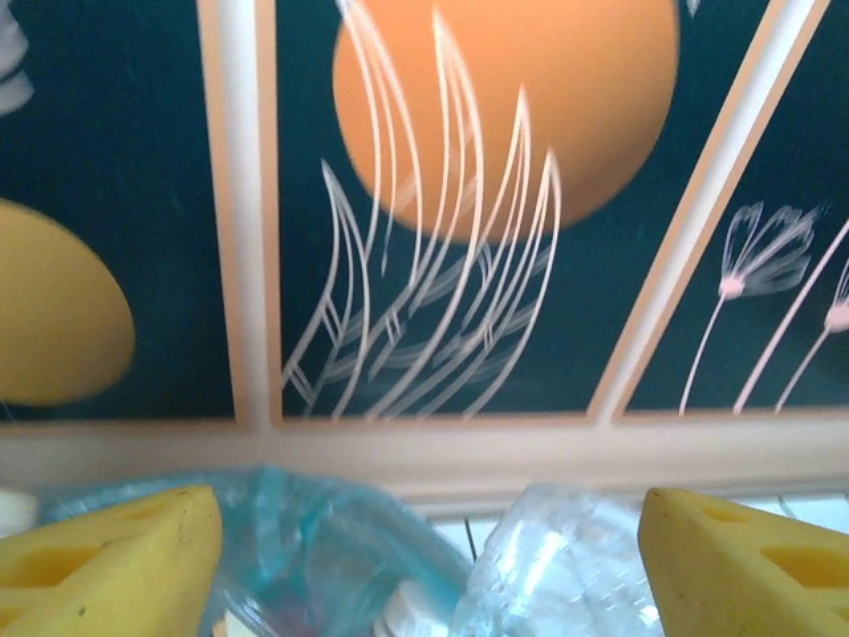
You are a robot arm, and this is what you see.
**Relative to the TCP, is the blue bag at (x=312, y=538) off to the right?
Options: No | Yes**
No

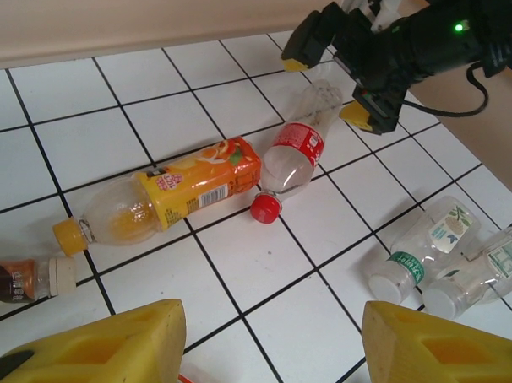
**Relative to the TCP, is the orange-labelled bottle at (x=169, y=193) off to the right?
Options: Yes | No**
No

